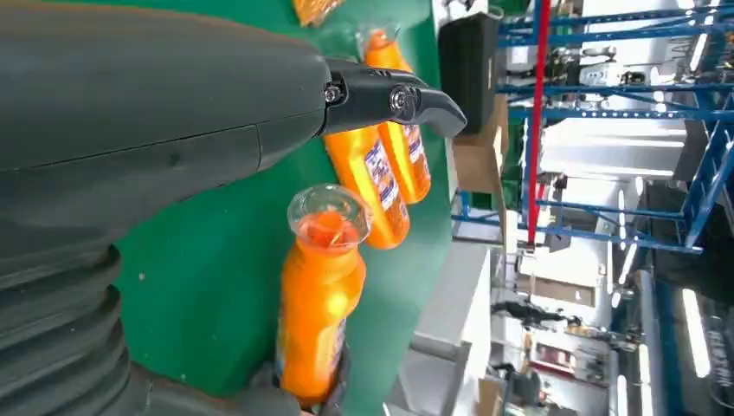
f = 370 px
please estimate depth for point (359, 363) 63.4cm
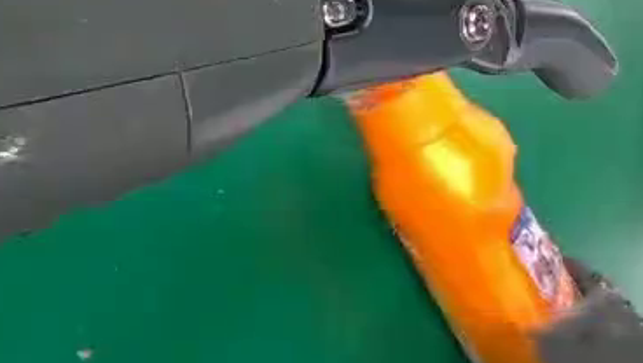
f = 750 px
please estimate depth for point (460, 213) 34.9cm
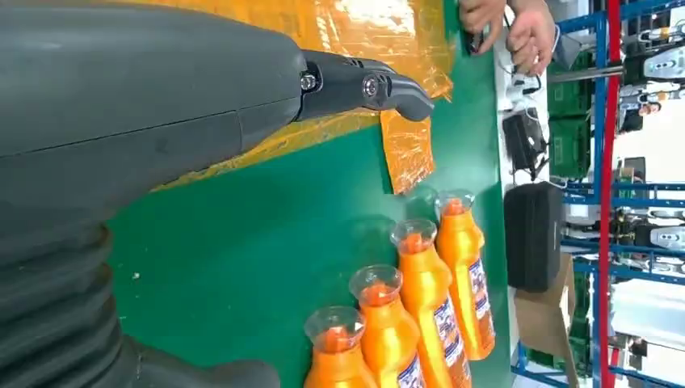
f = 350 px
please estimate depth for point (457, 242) 51.2cm
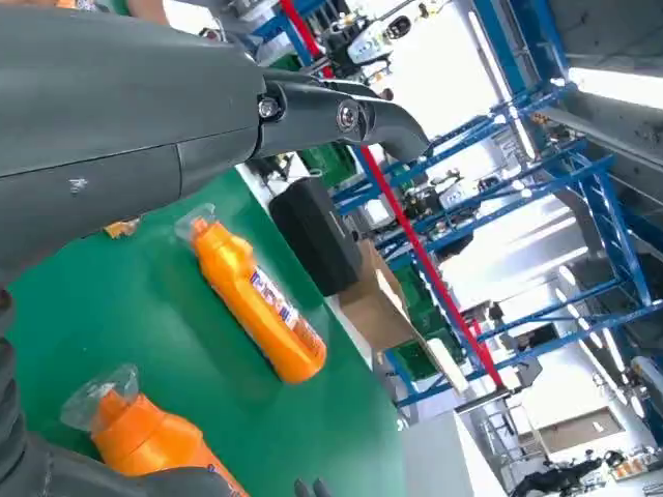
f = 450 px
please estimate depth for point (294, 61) 207.0cm
